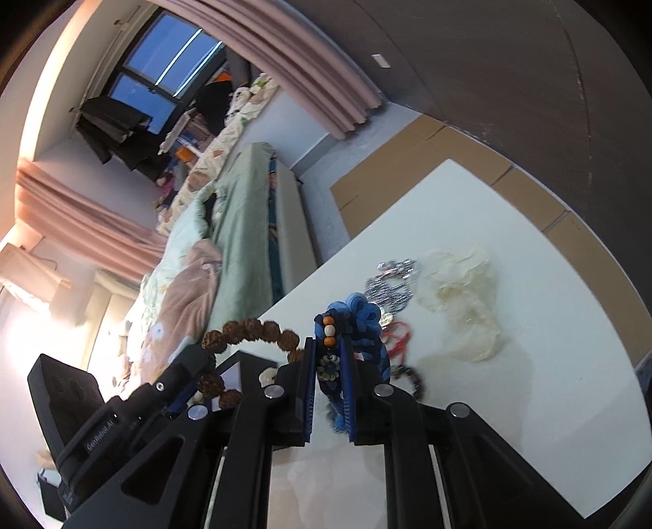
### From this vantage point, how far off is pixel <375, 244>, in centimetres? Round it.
28 cm

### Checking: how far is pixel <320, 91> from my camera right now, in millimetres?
1179 mm

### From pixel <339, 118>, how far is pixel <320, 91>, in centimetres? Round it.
21 cm

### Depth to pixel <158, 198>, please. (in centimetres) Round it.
205 cm

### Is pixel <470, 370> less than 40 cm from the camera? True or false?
True

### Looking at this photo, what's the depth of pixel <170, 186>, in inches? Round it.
82 in

